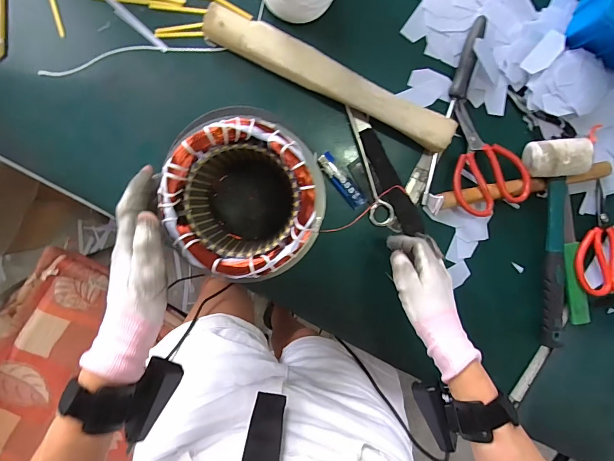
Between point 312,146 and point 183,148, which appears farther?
point 312,146

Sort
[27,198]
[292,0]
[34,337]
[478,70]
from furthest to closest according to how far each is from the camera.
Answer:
1. [27,198]
2. [34,337]
3. [478,70]
4. [292,0]

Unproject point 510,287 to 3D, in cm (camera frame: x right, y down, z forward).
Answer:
(29.6, 8.3, 51.9)

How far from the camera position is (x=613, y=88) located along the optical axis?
0.472 metres

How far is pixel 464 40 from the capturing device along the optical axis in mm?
472

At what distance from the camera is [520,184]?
1.556ft

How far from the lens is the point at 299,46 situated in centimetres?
42.8

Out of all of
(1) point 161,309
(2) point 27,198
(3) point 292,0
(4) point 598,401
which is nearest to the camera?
(1) point 161,309

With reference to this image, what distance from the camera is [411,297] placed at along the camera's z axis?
15.24 inches

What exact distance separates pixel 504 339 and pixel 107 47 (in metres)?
0.669

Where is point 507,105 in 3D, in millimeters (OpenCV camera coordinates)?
(271, -169, 485)

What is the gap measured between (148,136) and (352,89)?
0.871 ft

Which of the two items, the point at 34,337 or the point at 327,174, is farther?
the point at 34,337

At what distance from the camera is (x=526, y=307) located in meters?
0.516

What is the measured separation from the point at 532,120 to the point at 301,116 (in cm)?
31.3

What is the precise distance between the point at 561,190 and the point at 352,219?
27.4cm

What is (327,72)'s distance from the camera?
436 millimetres

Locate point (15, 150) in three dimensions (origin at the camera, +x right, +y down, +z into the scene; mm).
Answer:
(-370, -101, 454)

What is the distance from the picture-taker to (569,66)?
1.508 feet

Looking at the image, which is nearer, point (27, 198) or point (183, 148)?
point (183, 148)

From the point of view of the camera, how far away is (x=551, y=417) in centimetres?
52.7

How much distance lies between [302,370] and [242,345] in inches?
4.07

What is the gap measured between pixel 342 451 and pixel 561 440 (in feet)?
1.298
